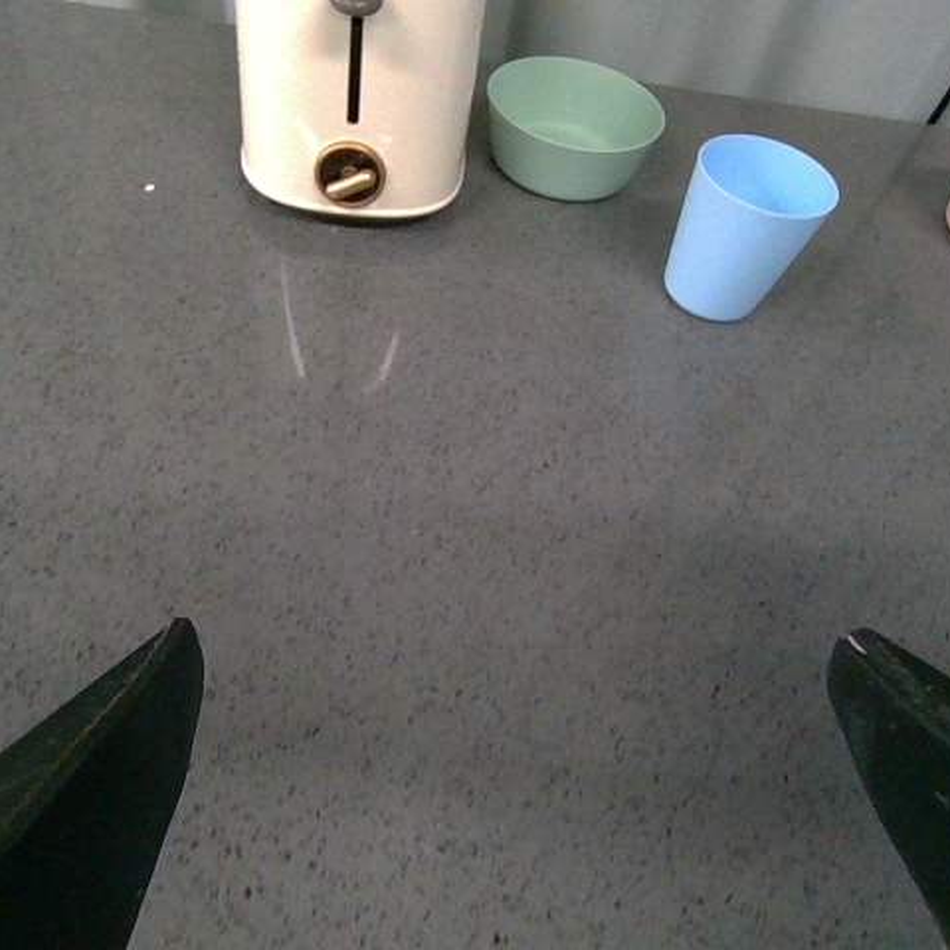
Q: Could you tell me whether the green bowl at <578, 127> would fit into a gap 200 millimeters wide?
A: Yes.
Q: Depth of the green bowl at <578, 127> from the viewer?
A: 572 millimeters.
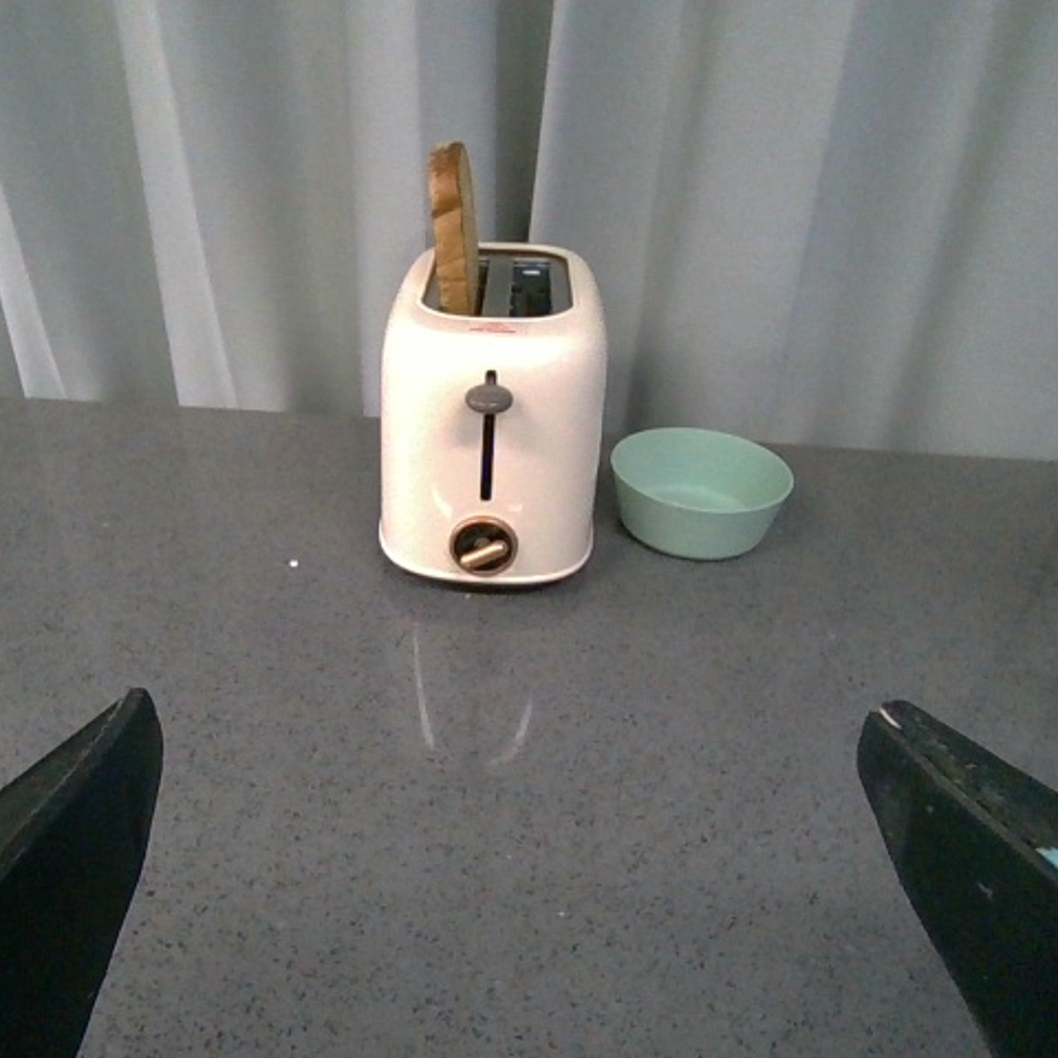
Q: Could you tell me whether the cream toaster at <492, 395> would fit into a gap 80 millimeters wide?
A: No.
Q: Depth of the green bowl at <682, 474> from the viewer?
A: 650 millimeters.
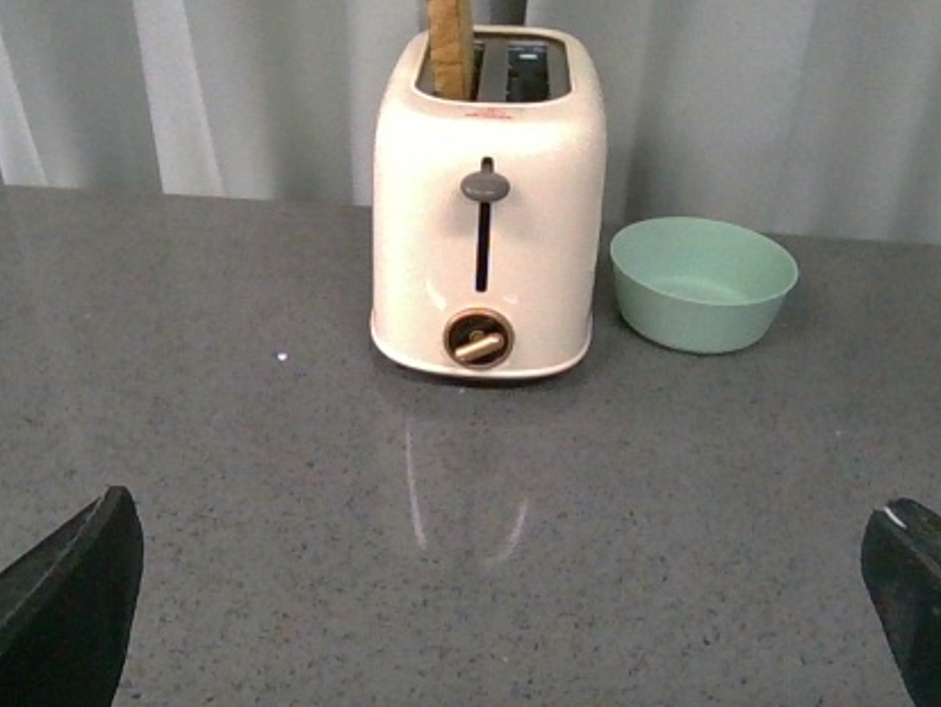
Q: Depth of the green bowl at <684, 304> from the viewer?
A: 552 millimeters.
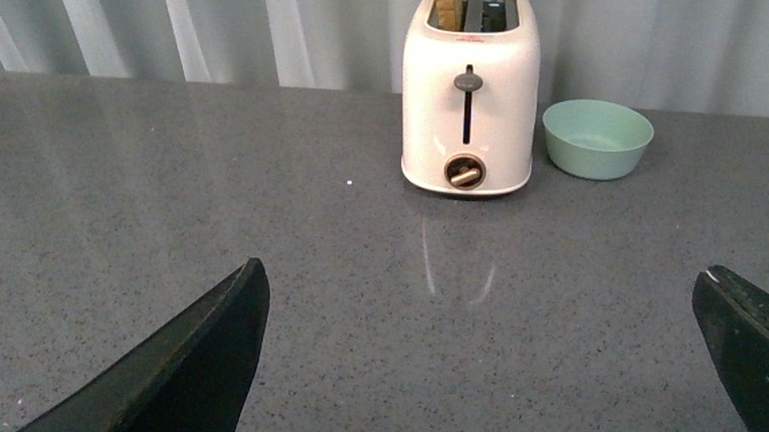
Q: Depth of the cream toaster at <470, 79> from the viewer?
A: 444 millimeters.
